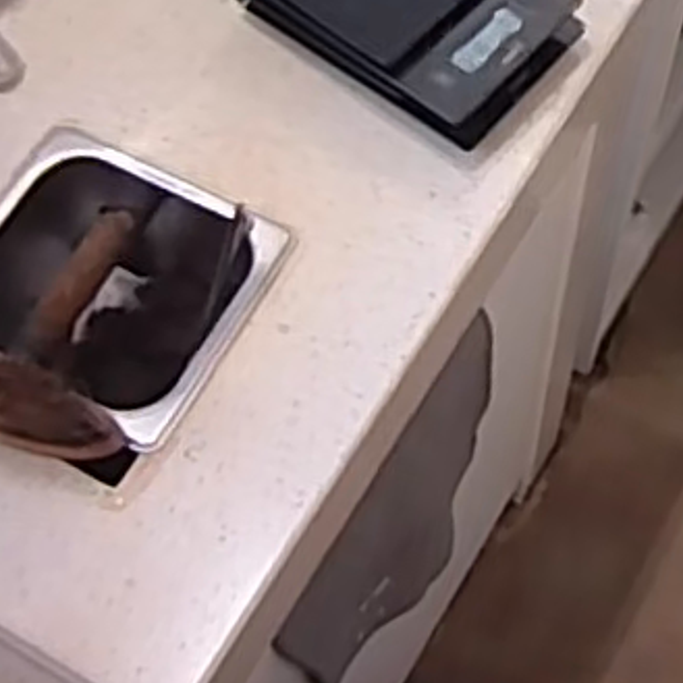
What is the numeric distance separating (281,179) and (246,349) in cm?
11.2

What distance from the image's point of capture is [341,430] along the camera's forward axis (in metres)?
0.669

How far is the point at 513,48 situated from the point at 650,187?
80.4 centimetres

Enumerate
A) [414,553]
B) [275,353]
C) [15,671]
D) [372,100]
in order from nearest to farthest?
[15,671] → [275,353] → [372,100] → [414,553]

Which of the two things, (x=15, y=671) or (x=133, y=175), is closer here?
(x=15, y=671)

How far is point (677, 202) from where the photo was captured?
152.5cm

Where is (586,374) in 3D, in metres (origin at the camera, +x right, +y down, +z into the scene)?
(0.293, 0.040, 1.469)

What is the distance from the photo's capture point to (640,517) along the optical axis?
1.411 m

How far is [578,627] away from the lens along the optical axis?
4.481 feet

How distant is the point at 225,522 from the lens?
0.655 m

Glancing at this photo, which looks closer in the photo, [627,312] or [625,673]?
[625,673]

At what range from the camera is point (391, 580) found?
0.912m

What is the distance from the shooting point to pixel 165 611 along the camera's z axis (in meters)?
0.637

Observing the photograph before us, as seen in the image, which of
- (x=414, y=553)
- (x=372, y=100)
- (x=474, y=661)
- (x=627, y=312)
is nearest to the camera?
(x=372, y=100)

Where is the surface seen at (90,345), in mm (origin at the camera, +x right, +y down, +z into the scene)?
(-160, 3, 795)

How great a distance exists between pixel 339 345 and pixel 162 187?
0.498ft

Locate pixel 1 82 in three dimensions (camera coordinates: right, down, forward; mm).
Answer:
(-209, -159, 776)

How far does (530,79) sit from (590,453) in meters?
0.773

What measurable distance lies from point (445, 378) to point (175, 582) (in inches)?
8.84

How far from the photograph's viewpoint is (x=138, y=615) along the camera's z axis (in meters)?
0.635

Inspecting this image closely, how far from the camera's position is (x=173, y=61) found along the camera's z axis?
79.1 cm

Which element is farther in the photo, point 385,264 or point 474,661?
point 474,661

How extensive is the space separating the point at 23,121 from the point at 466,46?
27.4cm
